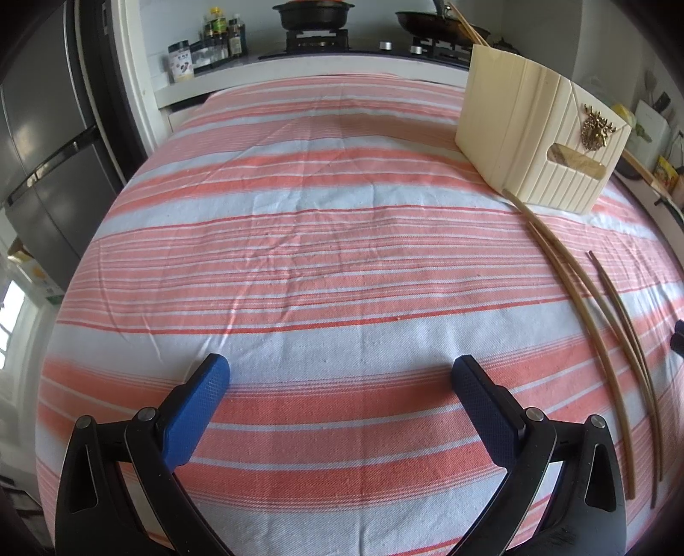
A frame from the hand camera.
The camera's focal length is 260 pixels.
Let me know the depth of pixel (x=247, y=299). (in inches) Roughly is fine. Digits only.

5

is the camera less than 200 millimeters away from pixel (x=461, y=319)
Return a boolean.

true

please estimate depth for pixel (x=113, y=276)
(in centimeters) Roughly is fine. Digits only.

13

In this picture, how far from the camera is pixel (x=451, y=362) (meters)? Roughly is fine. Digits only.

0.11

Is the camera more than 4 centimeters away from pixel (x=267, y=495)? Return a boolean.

true

